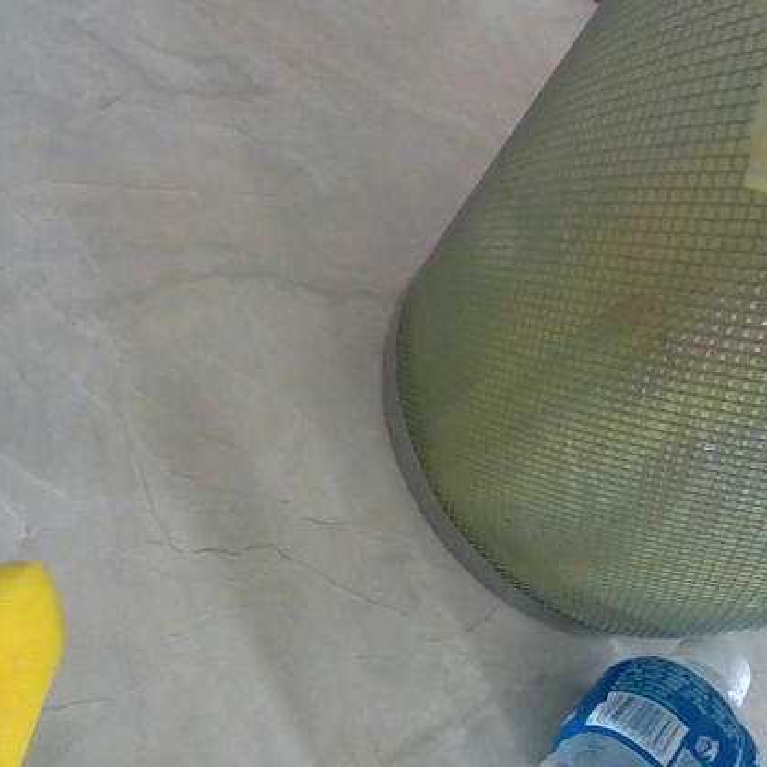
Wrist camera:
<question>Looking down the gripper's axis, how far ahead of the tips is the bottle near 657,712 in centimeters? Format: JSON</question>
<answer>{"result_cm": 9.4}</answer>
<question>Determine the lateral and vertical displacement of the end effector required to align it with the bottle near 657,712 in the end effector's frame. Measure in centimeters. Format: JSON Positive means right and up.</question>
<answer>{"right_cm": 8.2, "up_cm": -15.3}</answer>
